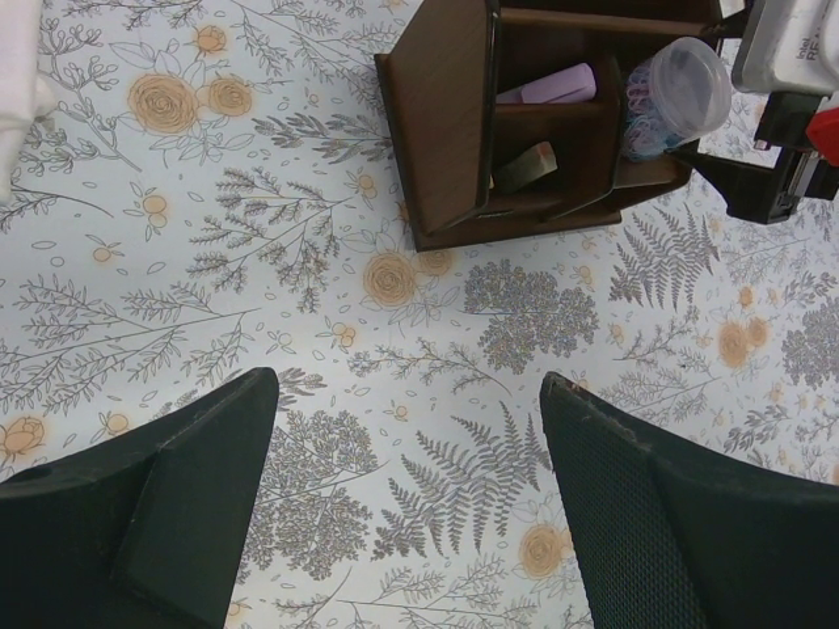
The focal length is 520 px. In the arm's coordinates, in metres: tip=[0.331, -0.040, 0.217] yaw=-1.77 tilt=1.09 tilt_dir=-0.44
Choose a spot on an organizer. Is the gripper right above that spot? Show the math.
Organizer: at (464, 51)
Going straight down, the gripper lands at: (280, 392)
Gap right in the image ~ 0.069 m
Gap up in the image ~ 0.181 m
Image right, in the arm's axes = (cos(yaw), sin(yaw)) = (cos(-1.77), sin(-1.77)) = (-0.198, -0.980)
Image up, in the arm's axes = (-sin(yaw), cos(yaw)) = (0.980, -0.198)
Move = gap right * image right + gap up * image up = 0.069 * (-0.198, -0.980) + 0.181 * (0.980, -0.198) = (0.164, -0.103) m
Target = tip + move = (0.331, -0.040) + (0.164, -0.103) = (0.495, -0.143) m
Distance to move = sqrt(0.164**2 + (-0.103)**2) = 0.194 m
Lined up (within 0.02 m)? 0.194 >= 0.02, so no
